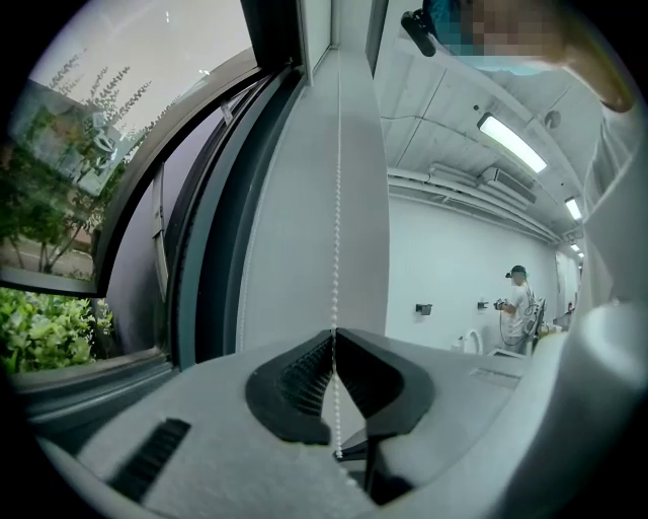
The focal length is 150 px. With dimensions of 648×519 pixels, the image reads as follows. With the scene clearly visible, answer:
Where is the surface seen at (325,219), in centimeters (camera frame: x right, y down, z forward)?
(-0.2, -6.1, 23.7)

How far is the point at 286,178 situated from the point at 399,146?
72.77 inches

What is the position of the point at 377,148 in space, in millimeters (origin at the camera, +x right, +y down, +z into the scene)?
(102, -223, 263)

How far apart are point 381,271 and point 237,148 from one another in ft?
1.004

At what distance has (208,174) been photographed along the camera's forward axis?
0.172m

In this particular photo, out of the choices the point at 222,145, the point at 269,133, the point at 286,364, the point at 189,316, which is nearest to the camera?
the point at 286,364

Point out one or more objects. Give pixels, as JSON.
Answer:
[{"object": "person", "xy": [518, 304]}, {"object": "bead chain", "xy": [338, 203]}]

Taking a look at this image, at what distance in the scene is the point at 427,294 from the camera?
1.655 metres

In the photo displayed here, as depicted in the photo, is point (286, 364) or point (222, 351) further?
point (222, 351)

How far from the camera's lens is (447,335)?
1.560m

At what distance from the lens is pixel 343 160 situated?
257 millimetres

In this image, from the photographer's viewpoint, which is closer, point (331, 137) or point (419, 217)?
point (331, 137)

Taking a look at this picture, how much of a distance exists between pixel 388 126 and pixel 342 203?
1691 millimetres

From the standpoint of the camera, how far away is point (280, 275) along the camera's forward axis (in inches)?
8.73

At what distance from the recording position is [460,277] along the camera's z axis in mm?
1688

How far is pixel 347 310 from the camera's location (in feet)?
0.693

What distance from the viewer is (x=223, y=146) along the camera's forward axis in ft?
0.591

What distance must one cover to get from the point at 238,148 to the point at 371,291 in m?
0.315
